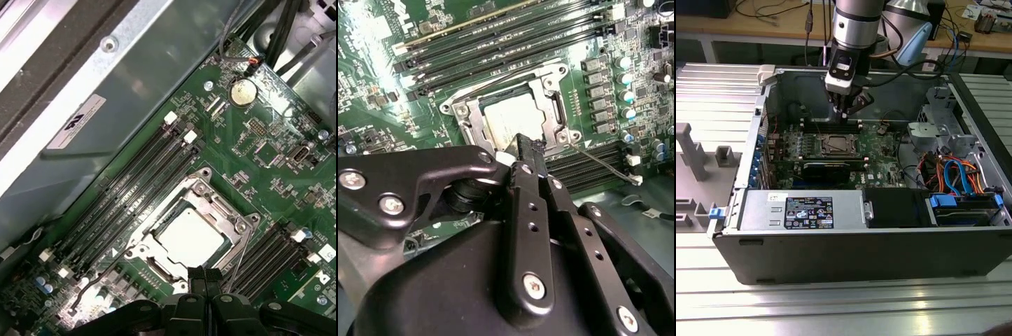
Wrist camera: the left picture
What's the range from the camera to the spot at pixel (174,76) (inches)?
8 in.
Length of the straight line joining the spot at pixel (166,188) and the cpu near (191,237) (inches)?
2 in.
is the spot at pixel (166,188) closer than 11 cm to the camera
No.
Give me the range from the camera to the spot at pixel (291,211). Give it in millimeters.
222 mm.
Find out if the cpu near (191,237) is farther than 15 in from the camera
No.
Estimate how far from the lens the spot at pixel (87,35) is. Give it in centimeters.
8 cm.
